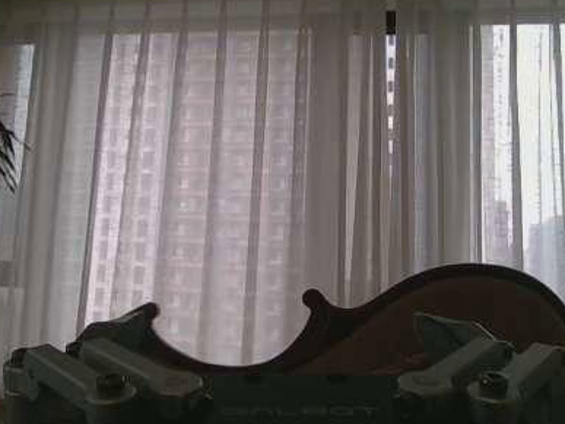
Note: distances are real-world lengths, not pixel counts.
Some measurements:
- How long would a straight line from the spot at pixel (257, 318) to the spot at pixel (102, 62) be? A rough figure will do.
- approx. 1.4 m
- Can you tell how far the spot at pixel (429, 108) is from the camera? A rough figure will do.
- approx. 2.5 m
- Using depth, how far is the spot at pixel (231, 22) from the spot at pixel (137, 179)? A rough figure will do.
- approx. 0.9 m
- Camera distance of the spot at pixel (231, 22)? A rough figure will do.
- approx. 2.6 m
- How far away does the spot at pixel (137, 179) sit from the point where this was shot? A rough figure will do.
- approx. 2.6 m
